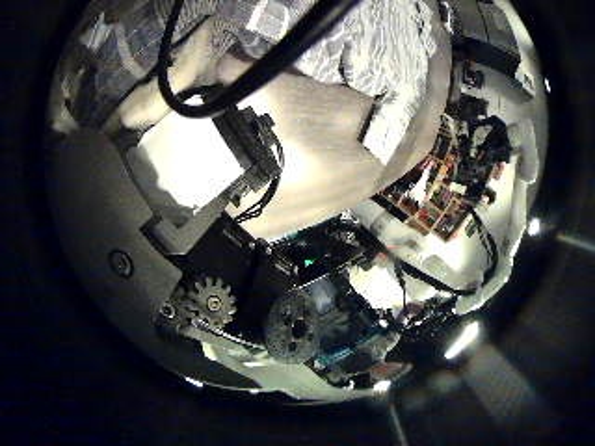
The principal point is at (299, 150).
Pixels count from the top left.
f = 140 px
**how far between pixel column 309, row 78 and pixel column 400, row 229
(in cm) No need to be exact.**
About 49 cm, straight-line.

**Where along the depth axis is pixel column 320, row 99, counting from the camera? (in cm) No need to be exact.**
Looks like 18 cm.

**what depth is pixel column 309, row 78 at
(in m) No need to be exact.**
I'd say 0.16 m.

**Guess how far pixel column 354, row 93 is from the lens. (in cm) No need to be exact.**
That's 20 cm.

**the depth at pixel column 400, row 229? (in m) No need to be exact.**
Its depth is about 0.34 m.

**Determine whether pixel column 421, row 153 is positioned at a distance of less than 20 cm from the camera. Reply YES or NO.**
NO

